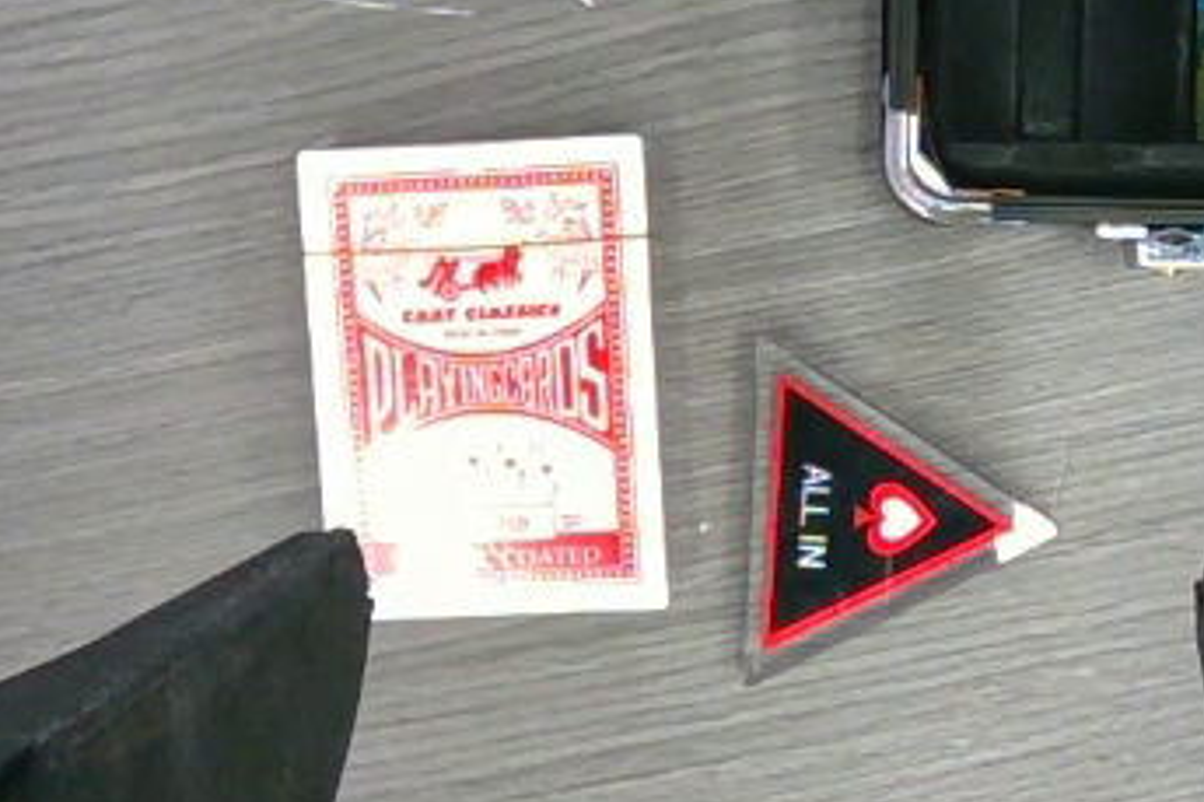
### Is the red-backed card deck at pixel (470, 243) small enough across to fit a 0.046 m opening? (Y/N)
N

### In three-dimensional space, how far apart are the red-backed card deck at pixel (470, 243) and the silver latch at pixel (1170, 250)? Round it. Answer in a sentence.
In the real scene, the red-backed card deck at pixel (470, 243) and the silver latch at pixel (1170, 250) are separated by 0.13 m, point to point.

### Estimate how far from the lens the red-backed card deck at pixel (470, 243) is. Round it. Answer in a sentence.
Looking through the camera, the red-backed card deck at pixel (470, 243) is about 0.29 m away.

